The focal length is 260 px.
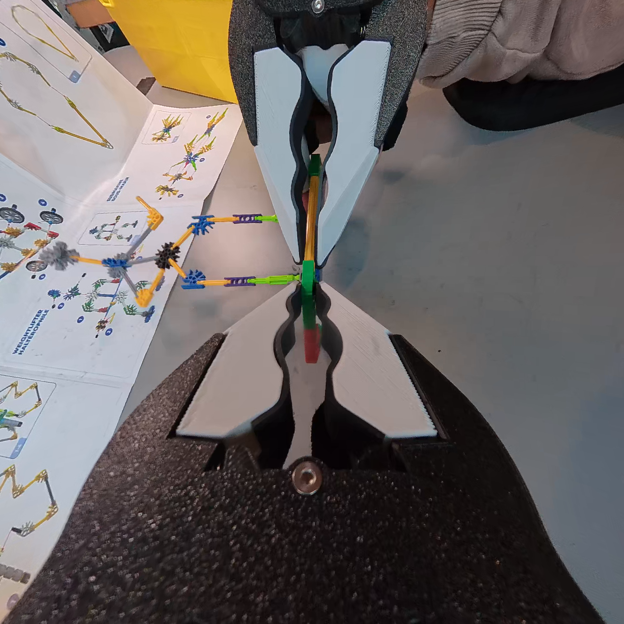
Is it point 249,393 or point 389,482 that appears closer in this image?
point 389,482

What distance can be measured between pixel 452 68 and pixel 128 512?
11.72 inches

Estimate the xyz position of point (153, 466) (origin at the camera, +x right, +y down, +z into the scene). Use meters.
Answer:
(-0.035, 0.034, 0.057)

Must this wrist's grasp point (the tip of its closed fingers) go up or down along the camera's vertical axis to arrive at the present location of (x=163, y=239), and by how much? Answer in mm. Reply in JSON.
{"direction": "up", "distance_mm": 60}

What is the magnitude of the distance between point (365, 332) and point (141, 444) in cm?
7.4

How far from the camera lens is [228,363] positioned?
84 mm

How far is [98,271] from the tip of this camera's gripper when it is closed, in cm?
24.3

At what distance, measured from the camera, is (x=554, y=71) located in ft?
0.689

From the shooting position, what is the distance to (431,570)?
0.041 metres

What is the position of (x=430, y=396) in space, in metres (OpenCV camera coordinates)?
(0.033, 0.024, 0.073)

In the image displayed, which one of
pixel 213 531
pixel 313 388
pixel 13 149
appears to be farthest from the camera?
pixel 13 149

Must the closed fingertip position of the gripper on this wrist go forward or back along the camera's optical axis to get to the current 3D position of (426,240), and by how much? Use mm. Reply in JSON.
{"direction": "forward", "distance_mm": 61}

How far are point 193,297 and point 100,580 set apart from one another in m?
0.211

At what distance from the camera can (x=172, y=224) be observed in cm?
27.4

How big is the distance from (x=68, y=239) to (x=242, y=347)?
32.8 cm

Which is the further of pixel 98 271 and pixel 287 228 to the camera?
pixel 98 271

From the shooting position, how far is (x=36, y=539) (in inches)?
6.59

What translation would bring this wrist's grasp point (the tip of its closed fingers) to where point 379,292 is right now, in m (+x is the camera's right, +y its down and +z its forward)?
(0.052, -0.001, 0.049)

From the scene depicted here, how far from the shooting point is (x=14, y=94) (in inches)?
10.28

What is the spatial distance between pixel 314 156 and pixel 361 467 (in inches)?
7.03

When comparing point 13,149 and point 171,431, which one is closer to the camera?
point 171,431

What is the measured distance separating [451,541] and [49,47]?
50.5 cm

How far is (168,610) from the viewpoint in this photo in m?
0.037

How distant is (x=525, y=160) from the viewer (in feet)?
0.755

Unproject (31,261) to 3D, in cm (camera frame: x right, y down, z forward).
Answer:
(-29.3, -5.2, 27.3)

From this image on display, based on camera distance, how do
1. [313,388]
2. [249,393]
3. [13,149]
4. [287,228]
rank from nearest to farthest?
[249,393] → [287,228] → [313,388] → [13,149]

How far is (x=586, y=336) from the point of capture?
163 mm
